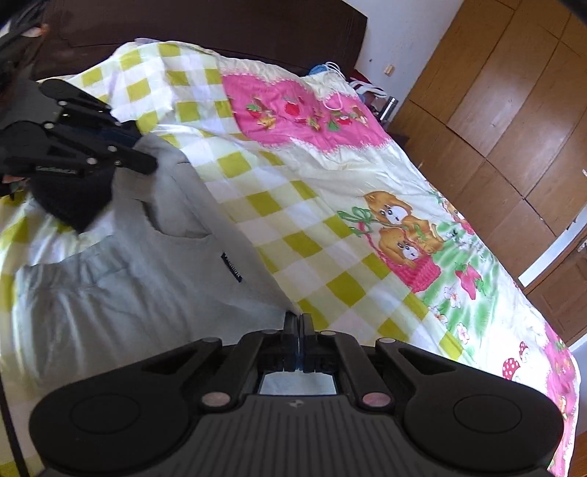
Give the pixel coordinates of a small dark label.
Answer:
(232,269)

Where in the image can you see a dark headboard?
(183, 26)

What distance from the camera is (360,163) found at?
33.01 inches

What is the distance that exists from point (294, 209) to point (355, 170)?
0.38 m

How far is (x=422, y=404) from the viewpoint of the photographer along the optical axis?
0.05 m

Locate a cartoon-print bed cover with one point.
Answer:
(333, 202)

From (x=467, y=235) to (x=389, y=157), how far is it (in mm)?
442

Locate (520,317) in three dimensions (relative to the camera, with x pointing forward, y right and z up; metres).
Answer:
(0.655, 0.735, -0.206)

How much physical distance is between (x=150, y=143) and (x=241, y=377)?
0.674ft

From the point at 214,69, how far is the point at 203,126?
208 mm

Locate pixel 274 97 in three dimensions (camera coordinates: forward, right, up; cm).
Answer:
(75.7, -7.0, 49.6)

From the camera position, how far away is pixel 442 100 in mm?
1706

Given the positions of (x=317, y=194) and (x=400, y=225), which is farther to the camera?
(x=400, y=225)

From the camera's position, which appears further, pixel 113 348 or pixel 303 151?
pixel 303 151

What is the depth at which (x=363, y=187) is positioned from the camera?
2.463 ft

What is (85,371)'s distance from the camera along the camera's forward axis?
0.20 metres

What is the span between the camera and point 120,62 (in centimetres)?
46.0

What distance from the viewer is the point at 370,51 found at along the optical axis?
1312 mm

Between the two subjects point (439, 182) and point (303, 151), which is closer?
point (303, 151)

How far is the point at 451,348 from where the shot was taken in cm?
44.5
